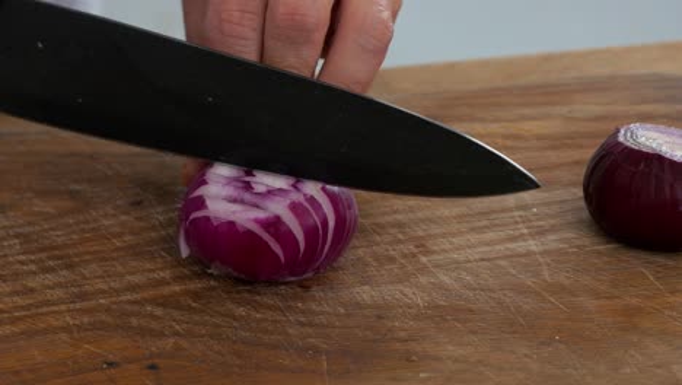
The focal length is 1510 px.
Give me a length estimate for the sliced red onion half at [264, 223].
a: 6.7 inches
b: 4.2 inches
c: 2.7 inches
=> c
